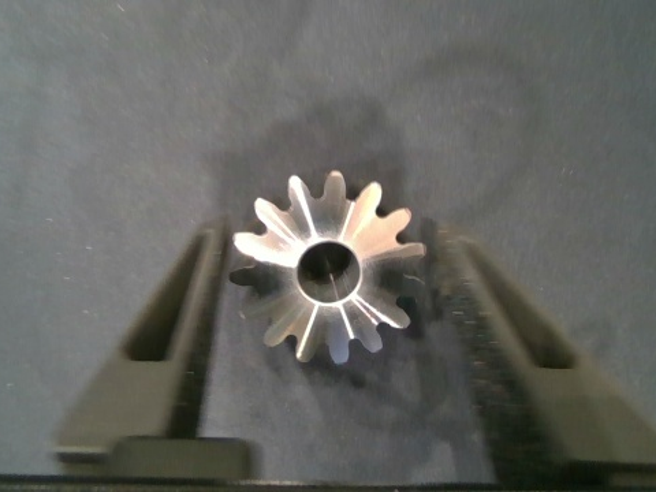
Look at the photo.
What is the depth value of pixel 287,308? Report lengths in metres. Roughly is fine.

It's roughly 0.11 metres from the lens.

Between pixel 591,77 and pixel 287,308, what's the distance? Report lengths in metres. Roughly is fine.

About 0.12 metres apart.

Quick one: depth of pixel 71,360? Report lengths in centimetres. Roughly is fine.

Close to 15 centimetres.

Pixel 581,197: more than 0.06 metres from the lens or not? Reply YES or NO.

YES.

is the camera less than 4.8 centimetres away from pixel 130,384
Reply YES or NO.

NO.

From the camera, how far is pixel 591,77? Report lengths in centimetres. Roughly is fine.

Estimated at 14 centimetres.

